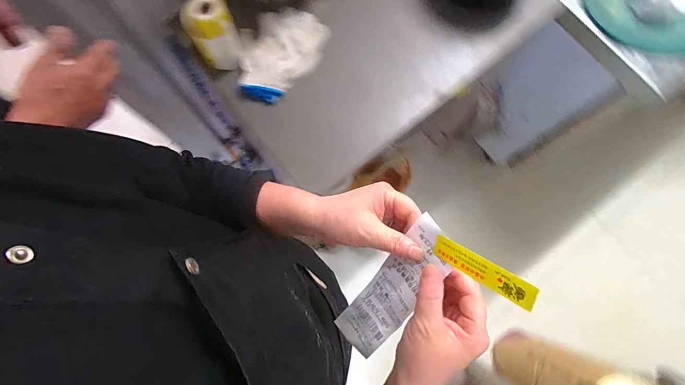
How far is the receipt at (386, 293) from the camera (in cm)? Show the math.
Edge pixels: (443, 232), (346, 339)
Real size ≈ 14.6 cm
Apparent size = √((443 - 346)² + (339 - 232)²) = 144 px
Focal length ≈ 340 px
Distance from the camera = focal length × real size / apparent size = 340 × 14.6 / 144 = 34.5 cm
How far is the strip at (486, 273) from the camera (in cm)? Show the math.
Edge pixels: (435, 242), (535, 301)
Real size ≈ 9.3 cm
Apparent size = √((535 - 435)² + (301 - 242)²) = 116 px
Distance from the camera = focal length × real size / apparent size = 340 × 9.3 / 116 = 27.3 cm
